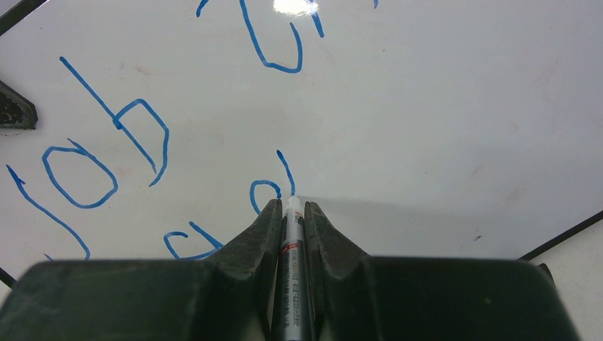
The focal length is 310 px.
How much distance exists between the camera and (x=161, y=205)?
7.17 inches

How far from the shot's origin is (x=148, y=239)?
18.8cm

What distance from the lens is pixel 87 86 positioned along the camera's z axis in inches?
6.31

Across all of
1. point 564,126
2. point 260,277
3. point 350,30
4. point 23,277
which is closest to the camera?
point 23,277

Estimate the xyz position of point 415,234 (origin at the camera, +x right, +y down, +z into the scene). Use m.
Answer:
(0.076, 0.042, 0.201)

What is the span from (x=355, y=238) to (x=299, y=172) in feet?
0.189

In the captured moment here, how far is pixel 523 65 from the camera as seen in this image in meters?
0.173

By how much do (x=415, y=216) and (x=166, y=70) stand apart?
6.68 inches

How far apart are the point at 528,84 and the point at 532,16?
36 millimetres

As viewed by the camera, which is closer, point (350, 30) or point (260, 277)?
point (260, 277)

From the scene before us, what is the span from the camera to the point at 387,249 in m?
0.202

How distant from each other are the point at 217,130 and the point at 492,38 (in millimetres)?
160

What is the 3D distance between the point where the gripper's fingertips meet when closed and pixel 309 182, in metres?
0.039

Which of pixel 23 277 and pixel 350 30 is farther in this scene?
pixel 350 30

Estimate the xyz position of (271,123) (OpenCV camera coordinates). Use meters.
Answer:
(-0.015, -0.026, 0.174)

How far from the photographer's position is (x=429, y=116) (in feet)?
0.585

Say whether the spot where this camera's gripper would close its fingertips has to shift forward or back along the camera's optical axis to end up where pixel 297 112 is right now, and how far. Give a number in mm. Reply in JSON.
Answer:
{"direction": "forward", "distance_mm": 23}

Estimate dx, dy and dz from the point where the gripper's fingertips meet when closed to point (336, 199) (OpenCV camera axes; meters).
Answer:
(0.026, 0.000, 0.040)

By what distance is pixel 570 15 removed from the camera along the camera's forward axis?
6.59 inches

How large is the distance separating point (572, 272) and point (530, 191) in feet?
0.253

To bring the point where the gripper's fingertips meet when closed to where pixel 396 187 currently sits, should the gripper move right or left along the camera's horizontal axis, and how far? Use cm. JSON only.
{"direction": "right", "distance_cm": 6.3}

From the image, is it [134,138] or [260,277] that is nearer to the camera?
[260,277]

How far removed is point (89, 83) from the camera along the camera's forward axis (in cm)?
16.0

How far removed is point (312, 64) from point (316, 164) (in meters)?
0.056

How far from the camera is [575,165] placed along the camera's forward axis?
0.194m

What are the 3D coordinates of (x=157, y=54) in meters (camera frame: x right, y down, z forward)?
(-0.073, -0.060, 0.159)

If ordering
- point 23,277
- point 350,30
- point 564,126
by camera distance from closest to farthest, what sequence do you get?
point 23,277, point 350,30, point 564,126
